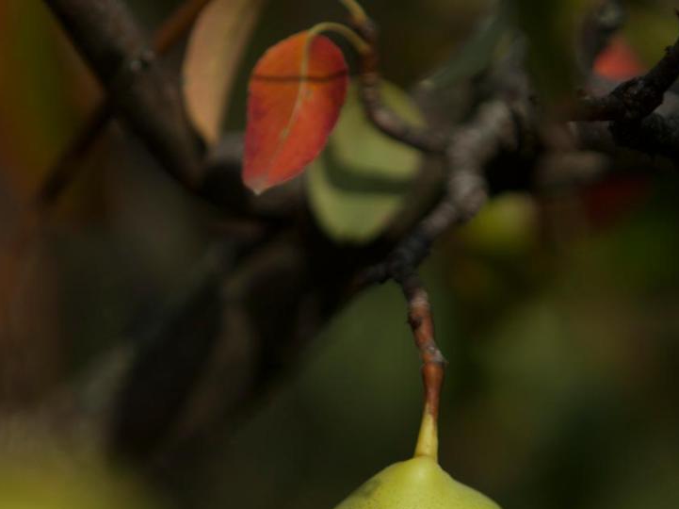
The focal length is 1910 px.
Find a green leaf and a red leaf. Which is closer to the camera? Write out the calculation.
Green leaf: at (363, 172), depth ≈ 54.9 cm
Red leaf: at (291, 107), depth ≈ 45.2 cm
Comparison: 45.2 < 54.9
Answer: red leaf
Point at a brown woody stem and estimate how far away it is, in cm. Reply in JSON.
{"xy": [428, 359], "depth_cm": 41.8}
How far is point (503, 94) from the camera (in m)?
0.562
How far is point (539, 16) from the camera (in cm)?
51.3
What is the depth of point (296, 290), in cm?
61.8
